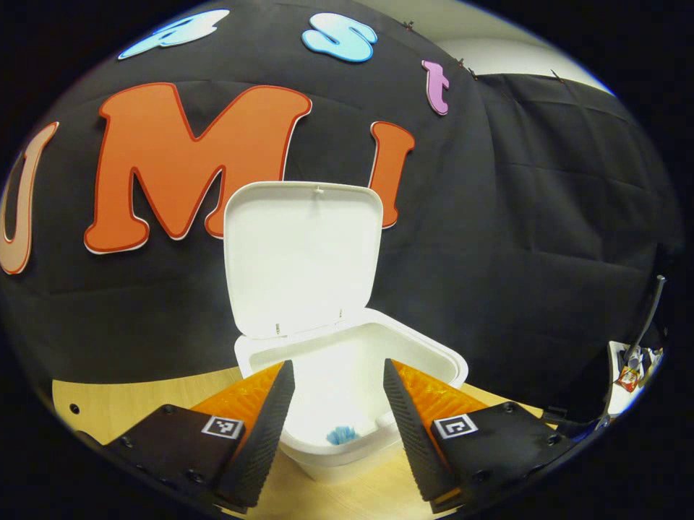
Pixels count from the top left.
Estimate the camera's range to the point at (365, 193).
317 mm
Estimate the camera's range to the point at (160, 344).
319 mm
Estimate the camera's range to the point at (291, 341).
279 mm
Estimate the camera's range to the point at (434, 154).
646 mm
